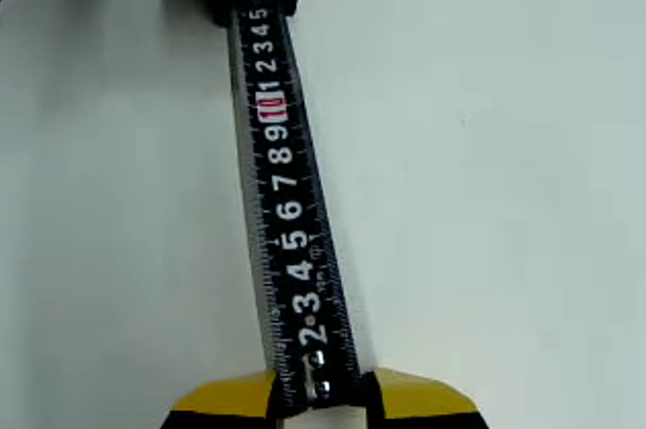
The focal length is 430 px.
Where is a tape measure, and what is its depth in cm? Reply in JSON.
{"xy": [299, 280], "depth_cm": 11.8}
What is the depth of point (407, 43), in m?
0.177
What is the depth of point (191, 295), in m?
0.138
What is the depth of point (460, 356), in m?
0.126
